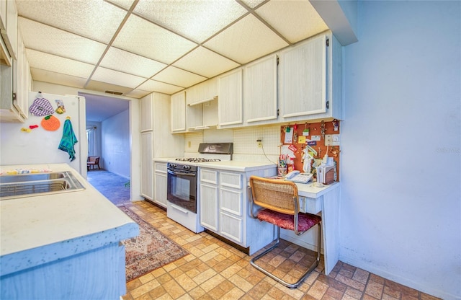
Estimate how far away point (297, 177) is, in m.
2.02
